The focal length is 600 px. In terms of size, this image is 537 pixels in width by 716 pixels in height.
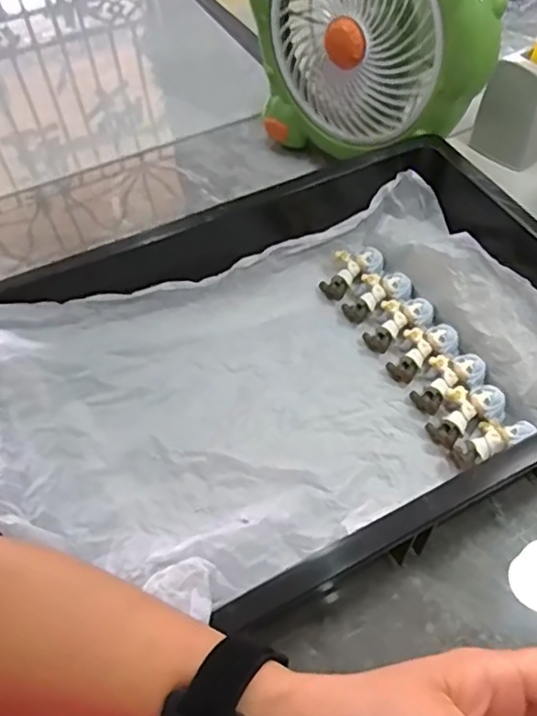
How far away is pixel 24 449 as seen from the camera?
407mm

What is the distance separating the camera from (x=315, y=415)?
0.462m

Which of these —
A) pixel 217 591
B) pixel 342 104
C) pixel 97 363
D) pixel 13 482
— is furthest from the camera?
pixel 342 104

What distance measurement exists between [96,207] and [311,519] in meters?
0.476

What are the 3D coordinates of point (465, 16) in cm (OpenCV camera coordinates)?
(15.7, -26.9, 48.9)

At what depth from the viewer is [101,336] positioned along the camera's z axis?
0.499 meters

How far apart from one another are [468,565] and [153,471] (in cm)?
23.0

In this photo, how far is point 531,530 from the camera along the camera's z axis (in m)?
0.408

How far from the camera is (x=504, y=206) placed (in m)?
0.489

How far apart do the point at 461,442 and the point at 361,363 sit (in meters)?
0.107

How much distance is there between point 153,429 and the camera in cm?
45.0

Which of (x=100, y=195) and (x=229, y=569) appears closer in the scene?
(x=229, y=569)

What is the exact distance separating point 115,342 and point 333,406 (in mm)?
184

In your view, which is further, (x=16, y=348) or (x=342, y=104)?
(x=342, y=104)

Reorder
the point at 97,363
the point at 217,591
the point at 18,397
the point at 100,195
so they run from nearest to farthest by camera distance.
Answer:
the point at 217,591 → the point at 18,397 → the point at 97,363 → the point at 100,195

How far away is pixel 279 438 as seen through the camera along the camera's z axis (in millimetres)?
444

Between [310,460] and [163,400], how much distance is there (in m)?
0.126

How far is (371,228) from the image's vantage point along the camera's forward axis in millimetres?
570

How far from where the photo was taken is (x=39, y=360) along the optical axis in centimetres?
45.2

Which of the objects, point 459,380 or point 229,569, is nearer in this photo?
point 229,569

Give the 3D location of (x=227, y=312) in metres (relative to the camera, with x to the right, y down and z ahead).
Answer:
(-0.034, -0.037, 0.531)

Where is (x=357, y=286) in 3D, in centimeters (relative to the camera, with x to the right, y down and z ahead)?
(8.1, -6.3, 54.2)

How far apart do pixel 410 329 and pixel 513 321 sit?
82 mm
